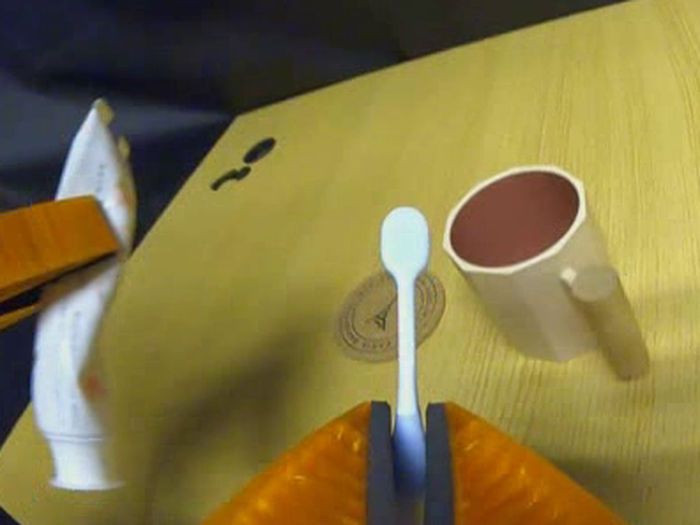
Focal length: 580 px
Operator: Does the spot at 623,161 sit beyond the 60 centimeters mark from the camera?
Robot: no
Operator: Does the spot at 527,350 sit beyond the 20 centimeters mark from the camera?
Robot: yes
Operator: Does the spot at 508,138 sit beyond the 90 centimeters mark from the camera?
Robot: no
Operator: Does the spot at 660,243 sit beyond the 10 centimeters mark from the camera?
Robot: yes
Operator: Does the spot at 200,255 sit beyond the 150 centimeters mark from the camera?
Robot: no
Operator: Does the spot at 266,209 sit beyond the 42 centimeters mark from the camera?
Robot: yes
